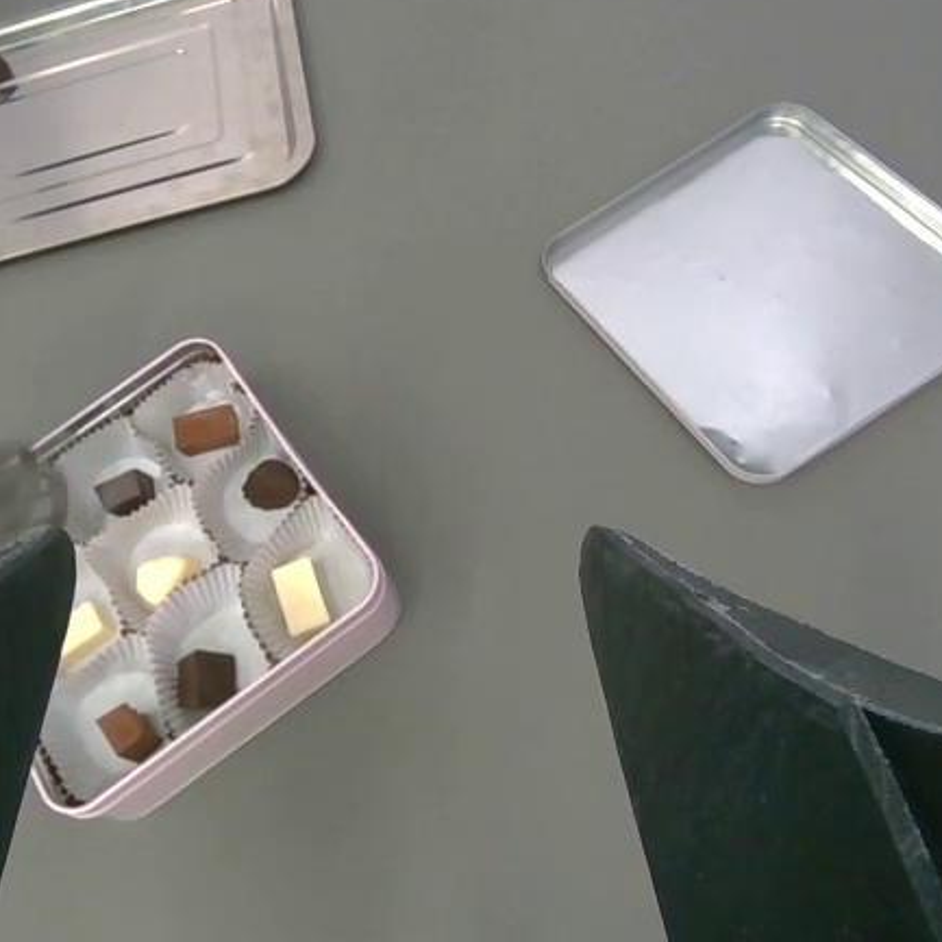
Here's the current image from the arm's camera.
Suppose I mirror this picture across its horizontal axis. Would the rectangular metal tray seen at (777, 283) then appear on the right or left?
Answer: Right
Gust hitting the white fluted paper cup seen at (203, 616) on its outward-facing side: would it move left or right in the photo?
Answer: Right
